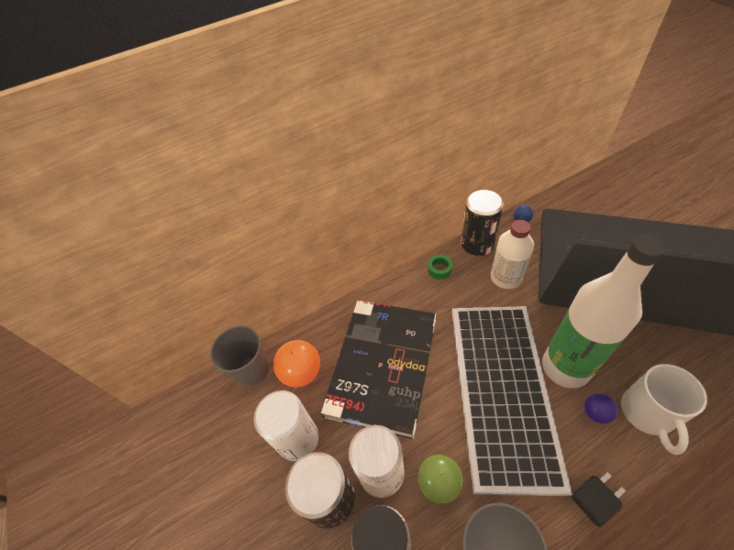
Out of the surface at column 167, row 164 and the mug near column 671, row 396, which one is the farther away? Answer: The surface at column 167, row 164
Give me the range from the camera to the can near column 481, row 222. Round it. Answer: 75cm
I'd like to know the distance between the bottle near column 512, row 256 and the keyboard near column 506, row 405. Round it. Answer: 25cm
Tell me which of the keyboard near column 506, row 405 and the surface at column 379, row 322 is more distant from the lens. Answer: The surface at column 379, row 322
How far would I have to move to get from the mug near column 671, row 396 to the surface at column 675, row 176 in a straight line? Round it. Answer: 55cm
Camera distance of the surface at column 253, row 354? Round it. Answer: 73cm
